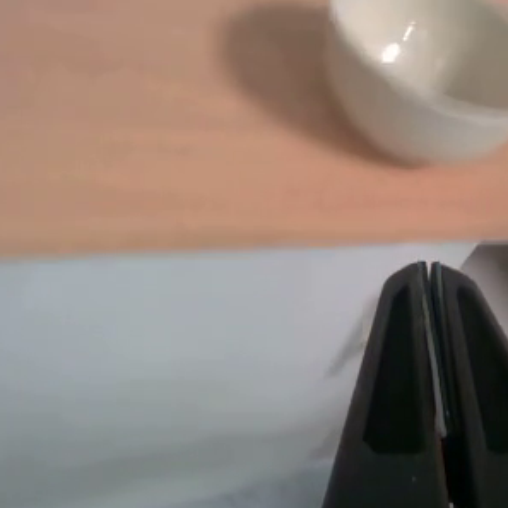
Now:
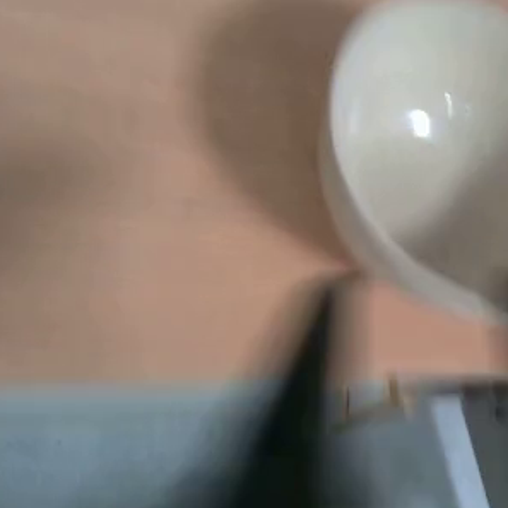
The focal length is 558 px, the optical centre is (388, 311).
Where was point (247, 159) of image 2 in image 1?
[274, 89]
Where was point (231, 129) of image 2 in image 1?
[258, 74]
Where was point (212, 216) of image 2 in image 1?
[261, 117]
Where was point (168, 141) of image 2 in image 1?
[219, 80]
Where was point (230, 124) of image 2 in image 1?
[257, 71]
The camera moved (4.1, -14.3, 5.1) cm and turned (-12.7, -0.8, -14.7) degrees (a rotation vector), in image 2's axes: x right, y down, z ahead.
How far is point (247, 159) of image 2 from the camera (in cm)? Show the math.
Same point in image 1: (274, 89)
Lens distortion: small
Without the rotation = (274, 89) rotated by (12.7, 0.8, 14.7) degrees = (353, -94)
Parallax in y = -94 − 159 = -253 px
Pixels from centre = -94 − 311 = -405 px
Depth = (focal length × move down − pixels from centre × move ahead) / parallax = (558 × (-14.3) − (-405) × 5.1) / (-253) = (-7979.4 − (-2065.5)) / (-253) = -5913.9 / (-253) = 23.4 cm
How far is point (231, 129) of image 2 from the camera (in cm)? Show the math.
Same point in image 1: (258, 74)
Lens distortion: small
Without the rotation = (258, 74) rotated by (12.7, 0.8, 14.7) degrees = (339, -118)
Parallax in y = -118 − 129 = -247 px
Pixels from centre = -118 − 311 = -429 px
Depth = (focal length × move down − pixels from centre × move ahead) / parallax = (558 × (-14.3) − (-429) × 5.1) / (-247) = (-7979.4 − (-2187.9)) / (-247) = -5791.5 / (-247) = 23.4 cm
